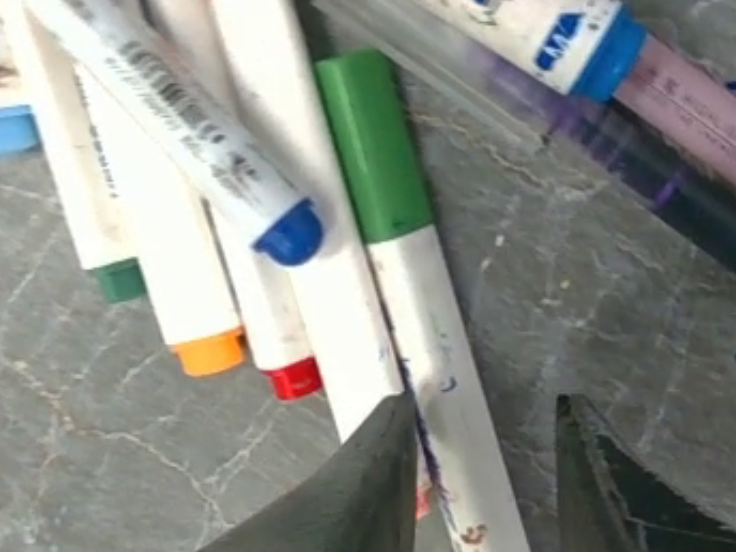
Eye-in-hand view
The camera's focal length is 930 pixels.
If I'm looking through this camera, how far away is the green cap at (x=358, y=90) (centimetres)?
Somewhere near 14.7 cm.

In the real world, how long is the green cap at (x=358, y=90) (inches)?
Around 1.2 in long.

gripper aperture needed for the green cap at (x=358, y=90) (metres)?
Around 0.012 m across.

